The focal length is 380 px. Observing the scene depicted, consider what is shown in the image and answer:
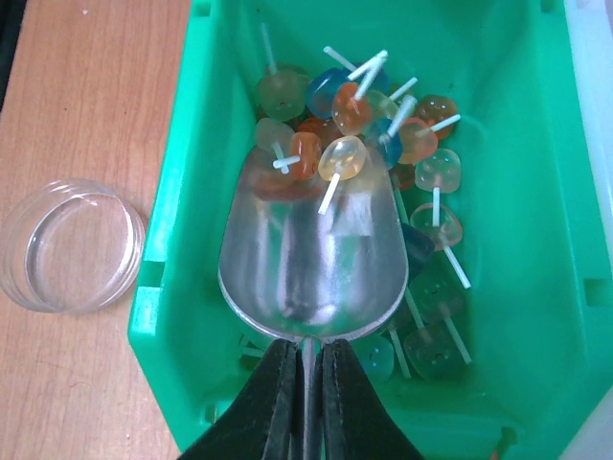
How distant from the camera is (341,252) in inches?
5.00

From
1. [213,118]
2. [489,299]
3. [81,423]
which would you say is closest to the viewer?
[213,118]

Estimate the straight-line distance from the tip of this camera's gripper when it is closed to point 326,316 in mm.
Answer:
18

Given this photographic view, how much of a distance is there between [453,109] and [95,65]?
8.02 inches

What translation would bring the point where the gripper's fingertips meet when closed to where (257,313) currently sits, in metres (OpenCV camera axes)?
(-0.016, -0.009, 0.013)

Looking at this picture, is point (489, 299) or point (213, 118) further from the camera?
point (489, 299)

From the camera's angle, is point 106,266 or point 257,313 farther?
point 106,266

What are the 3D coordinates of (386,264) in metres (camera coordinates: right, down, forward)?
(0.025, 0.011, 0.118)

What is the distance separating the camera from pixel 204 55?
4.66 inches

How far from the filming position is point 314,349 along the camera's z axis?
3.46 inches

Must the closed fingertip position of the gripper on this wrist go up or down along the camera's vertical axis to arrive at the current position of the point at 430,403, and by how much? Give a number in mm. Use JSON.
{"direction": "down", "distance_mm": 25}

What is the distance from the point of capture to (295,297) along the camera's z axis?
0.117 meters

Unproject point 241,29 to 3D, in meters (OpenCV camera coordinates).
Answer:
(-0.025, -0.077, 0.144)

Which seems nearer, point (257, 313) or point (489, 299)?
point (257, 313)

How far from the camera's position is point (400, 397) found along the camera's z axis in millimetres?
133

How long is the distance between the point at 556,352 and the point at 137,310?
11.1 cm

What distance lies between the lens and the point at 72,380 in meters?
0.170

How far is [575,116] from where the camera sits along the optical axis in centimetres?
10.5

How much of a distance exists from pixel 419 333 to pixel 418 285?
20mm

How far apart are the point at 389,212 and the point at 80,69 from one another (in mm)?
205

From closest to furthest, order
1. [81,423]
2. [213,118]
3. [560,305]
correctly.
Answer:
[560,305] → [213,118] → [81,423]

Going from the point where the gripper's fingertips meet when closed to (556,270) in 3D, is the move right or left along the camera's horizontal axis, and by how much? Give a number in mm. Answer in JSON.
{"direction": "right", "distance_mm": 66}

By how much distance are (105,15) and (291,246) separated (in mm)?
208

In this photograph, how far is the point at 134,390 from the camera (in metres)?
0.167

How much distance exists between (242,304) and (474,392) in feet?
0.319

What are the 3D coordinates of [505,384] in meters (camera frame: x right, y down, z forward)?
(0.066, 0.052, 0.125)

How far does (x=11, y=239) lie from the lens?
0.192 m
